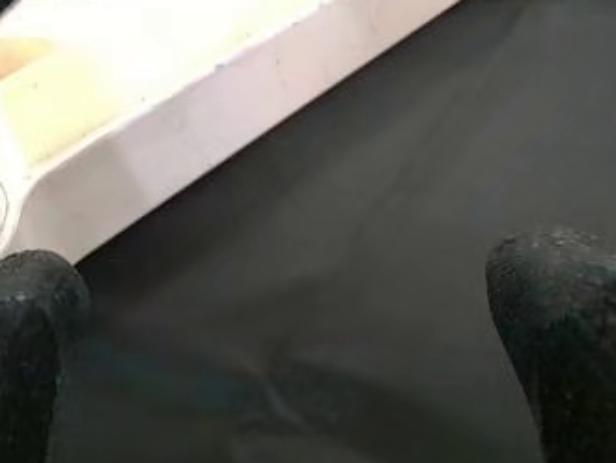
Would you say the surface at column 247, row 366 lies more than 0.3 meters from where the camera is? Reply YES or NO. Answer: NO.
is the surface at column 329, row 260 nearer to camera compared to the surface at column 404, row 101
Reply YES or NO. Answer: YES.
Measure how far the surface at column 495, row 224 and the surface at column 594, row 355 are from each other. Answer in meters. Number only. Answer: 0.153
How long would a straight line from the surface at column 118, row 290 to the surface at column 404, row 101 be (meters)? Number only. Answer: 0.123
